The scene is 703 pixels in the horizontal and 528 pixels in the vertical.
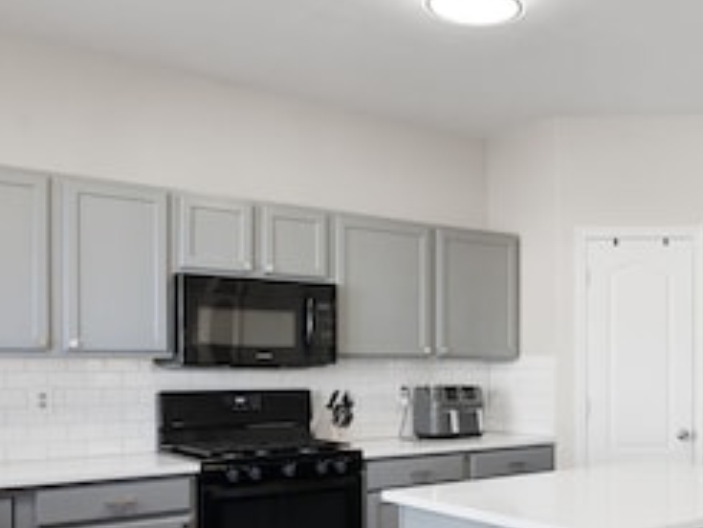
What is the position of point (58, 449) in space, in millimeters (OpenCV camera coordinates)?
(-1242, 844, 4230)

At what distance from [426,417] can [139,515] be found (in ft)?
5.41

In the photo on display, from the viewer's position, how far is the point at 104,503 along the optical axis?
364 centimetres

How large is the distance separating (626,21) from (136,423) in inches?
112

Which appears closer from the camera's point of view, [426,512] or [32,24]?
[426,512]

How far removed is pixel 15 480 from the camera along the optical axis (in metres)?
3.50

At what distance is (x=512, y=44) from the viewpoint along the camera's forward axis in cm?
395

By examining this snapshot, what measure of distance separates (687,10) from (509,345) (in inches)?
88.3

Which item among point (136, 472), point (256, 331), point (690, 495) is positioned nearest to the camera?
point (690, 495)

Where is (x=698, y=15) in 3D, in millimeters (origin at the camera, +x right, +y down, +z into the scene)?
(1400, -1010, 3460)

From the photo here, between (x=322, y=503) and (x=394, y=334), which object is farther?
(x=394, y=334)

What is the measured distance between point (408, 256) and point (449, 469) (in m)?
1.18

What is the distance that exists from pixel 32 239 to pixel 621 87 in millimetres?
2735

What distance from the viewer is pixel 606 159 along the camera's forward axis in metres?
4.83

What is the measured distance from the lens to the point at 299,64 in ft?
14.4

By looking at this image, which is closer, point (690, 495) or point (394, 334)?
point (690, 495)

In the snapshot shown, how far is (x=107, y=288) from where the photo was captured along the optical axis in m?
4.13

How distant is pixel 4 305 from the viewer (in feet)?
12.9

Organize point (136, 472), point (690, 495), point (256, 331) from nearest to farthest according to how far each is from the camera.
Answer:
point (690, 495) < point (136, 472) < point (256, 331)

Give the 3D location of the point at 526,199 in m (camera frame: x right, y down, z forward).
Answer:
(1.04, -0.38, 5.14)

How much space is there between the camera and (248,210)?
445cm

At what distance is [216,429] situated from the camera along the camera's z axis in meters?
4.43

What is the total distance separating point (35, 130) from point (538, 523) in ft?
10.2
